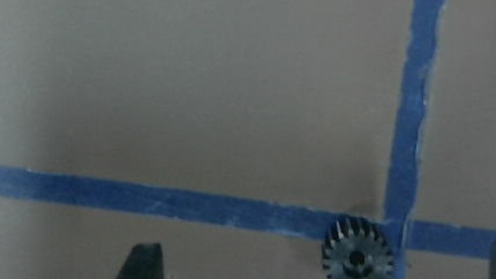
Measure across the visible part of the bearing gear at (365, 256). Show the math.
Real size ≈ 2.2 cm
Edges: (322, 256), (392, 256)
Apparent size = 392 - 322 = 70 px
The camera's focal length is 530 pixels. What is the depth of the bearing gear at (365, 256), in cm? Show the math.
Depth = focal length × real size / apparent size = 530 × 2.2 / 70 = 16.7 cm
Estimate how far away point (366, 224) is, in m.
0.17
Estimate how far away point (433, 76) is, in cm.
17.0
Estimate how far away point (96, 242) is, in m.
0.18
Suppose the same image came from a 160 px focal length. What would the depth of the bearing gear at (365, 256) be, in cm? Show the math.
Depth = focal length × real size / apparent size = 160 × 2.2 / 70 = 5.0 cm
